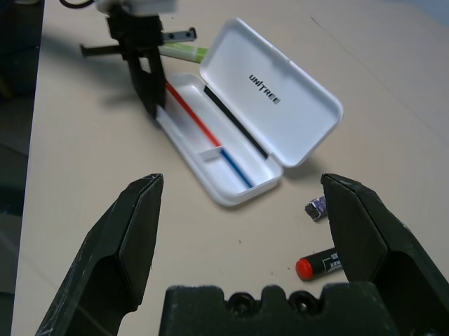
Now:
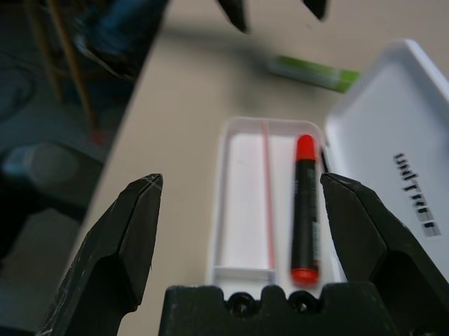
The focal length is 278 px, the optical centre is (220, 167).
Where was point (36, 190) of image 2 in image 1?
out of view
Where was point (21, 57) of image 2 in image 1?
out of view
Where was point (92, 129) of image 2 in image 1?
out of view
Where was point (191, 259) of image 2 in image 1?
[118, 165]
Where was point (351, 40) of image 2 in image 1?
[200, 29]
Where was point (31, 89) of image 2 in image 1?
out of view
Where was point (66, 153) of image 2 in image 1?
out of view
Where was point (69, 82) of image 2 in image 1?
out of view
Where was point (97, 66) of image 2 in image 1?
out of view
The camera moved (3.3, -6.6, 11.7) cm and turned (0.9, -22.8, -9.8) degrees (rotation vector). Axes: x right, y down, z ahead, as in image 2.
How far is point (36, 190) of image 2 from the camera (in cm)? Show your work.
Match in image 1: out of view, so can't triangulate
Estimated depth ≈ 34.4 cm
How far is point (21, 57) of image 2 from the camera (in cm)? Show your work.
Match in image 1: out of view, so can't triangulate
Estimated depth ≈ 144.3 cm
